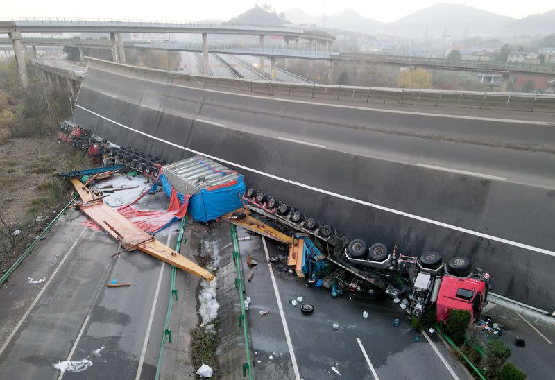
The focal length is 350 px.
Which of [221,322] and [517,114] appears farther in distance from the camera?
[517,114]

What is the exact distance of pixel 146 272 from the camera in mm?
15141

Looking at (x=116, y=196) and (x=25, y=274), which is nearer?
(x=25, y=274)

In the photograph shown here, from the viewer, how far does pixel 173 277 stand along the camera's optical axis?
14.2m

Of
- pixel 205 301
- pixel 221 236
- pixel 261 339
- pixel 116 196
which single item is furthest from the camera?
pixel 116 196

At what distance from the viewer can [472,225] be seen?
1395 cm

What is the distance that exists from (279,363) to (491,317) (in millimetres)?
7549

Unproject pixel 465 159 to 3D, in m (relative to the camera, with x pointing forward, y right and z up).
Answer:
(15.55, 8.32, 1.36)

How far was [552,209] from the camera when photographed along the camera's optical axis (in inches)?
514

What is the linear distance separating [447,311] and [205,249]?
11084mm

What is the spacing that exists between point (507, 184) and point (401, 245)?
4.85m

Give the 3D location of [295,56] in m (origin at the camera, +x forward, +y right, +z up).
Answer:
(58.25, 2.93, 22.10)

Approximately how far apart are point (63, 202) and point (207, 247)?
35.3 feet

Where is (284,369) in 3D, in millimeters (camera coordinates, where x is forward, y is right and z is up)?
(10883, 204, -5545)

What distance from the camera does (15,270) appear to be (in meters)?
15.2

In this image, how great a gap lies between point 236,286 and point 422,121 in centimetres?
1201

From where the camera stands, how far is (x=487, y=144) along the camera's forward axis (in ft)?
51.0

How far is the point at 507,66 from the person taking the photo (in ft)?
153

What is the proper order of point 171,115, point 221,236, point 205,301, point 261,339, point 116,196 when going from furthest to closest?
point 171,115 > point 116,196 > point 221,236 > point 205,301 > point 261,339

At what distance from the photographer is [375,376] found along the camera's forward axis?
34.6 ft

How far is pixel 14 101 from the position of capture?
51531 mm

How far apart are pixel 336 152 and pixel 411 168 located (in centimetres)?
411

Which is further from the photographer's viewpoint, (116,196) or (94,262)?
(116,196)
